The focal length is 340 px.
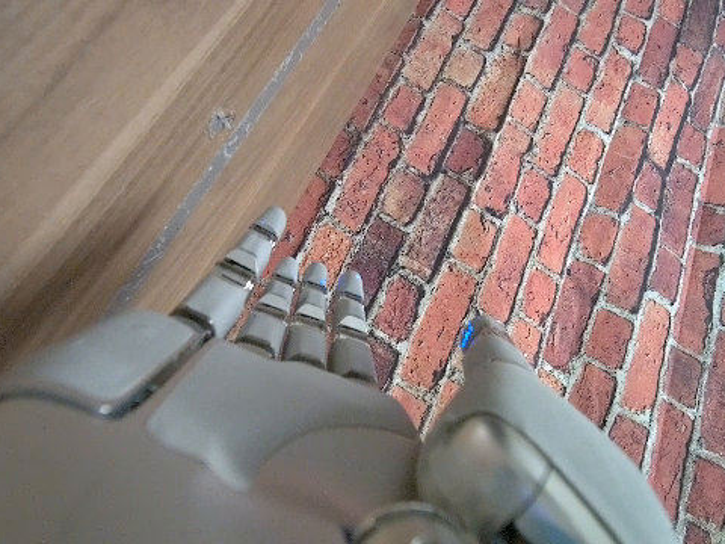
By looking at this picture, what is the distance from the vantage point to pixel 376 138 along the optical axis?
58.8 cm

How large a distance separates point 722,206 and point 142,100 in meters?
0.954

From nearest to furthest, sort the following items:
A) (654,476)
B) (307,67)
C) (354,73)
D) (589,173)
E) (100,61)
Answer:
(100,61) < (307,67) < (354,73) < (654,476) < (589,173)

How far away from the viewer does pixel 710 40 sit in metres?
0.792

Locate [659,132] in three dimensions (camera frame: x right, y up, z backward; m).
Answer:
(0.575, 0.250, -0.711)

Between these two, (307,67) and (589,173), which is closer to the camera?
(307,67)

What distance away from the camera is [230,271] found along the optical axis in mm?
109

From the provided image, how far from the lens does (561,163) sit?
0.650m

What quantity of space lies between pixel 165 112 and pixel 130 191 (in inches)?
1.58

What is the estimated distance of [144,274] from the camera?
207 mm

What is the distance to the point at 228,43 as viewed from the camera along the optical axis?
184 millimetres

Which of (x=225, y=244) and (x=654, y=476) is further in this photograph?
(x=654, y=476)

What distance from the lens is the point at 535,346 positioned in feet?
1.827

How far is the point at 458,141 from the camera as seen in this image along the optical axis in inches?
24.28

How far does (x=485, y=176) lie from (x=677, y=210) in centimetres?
38.1

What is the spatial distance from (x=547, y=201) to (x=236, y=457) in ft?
2.242

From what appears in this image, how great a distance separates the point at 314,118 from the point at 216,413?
0.390m

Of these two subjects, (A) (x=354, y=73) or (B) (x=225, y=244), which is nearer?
(B) (x=225, y=244)

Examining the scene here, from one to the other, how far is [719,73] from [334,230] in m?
0.886

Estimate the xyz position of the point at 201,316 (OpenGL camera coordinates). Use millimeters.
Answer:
(-44, -11, -89)

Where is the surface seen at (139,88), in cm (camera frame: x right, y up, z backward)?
(-9.7, 7.3, -14.1)

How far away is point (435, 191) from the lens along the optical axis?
583 millimetres

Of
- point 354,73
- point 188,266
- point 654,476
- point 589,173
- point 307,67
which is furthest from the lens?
point 589,173
